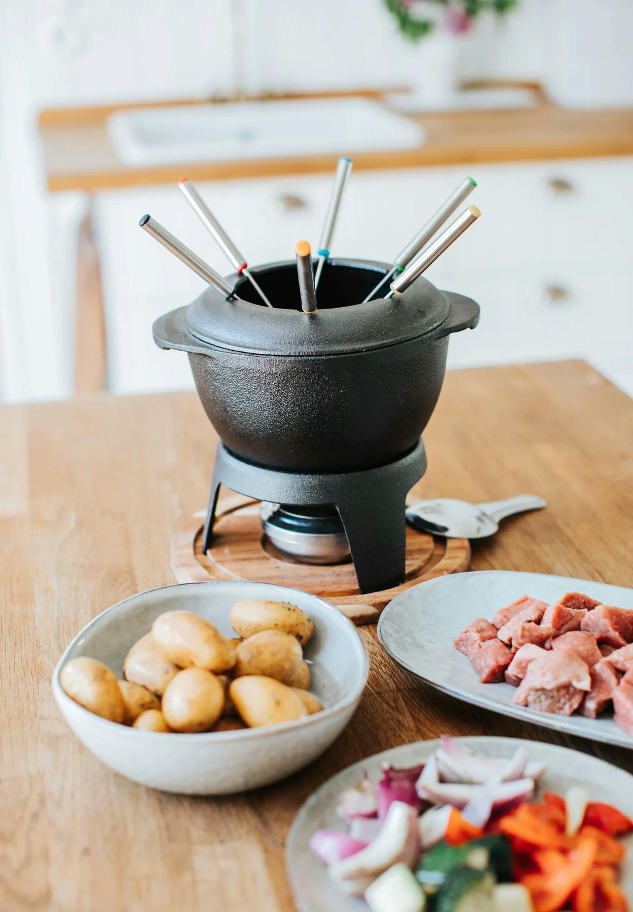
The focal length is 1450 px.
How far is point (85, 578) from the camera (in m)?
1.083
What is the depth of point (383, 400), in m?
0.997
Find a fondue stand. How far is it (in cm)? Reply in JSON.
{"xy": [345, 498], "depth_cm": 102.7}
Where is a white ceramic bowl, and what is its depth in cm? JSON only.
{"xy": [217, 748], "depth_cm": 80.5}
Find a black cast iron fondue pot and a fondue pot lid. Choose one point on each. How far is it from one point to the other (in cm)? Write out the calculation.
Black cast iron fondue pot: pixel (318, 366), depth ≈ 97.0 cm
Fondue pot lid: pixel (322, 325), depth ≈ 97.3 cm
Offset across the image ≈ 2.8 cm
Depth offset = 97.3 − 97.0 = 0.3 cm
Total distance = √(offset across the image² + depth offset²) = √(2.8² + 0.3²) = 2.8 cm
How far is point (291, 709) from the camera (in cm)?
83.6
